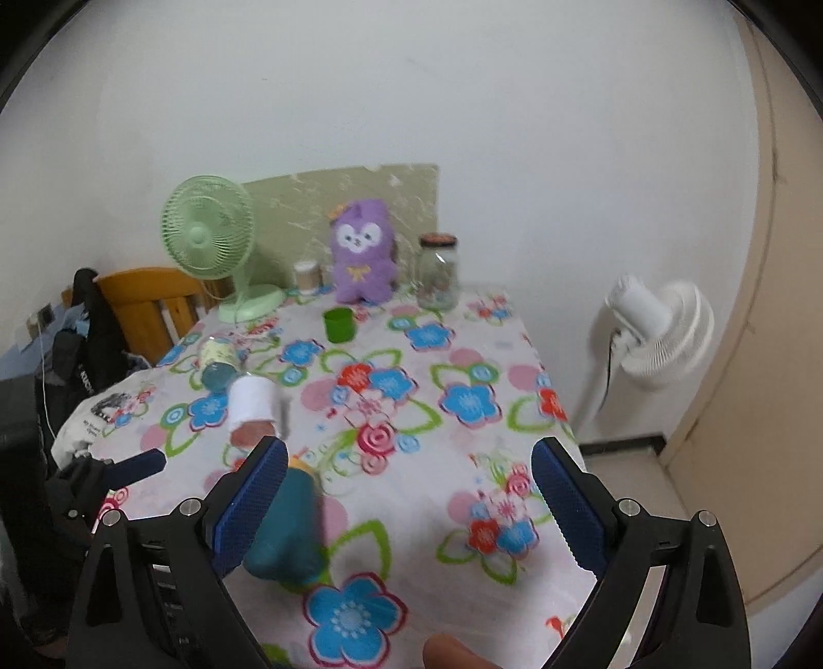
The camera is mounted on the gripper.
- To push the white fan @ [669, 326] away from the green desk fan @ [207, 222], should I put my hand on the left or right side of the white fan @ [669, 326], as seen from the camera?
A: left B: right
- A: left
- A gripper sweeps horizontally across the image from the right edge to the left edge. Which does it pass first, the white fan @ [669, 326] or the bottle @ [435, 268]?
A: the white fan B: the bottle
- A: the white fan
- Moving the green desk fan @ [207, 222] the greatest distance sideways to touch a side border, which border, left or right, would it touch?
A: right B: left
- A: right
